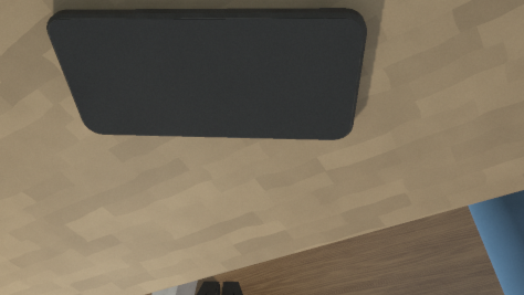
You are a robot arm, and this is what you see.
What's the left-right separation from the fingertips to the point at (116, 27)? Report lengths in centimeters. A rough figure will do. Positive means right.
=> -5
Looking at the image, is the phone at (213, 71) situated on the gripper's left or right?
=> left
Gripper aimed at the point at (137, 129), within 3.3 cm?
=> No.
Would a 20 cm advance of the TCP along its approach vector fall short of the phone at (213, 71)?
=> No.
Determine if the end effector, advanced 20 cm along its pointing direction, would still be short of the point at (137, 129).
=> No.
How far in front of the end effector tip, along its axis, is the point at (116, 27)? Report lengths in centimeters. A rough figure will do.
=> 11
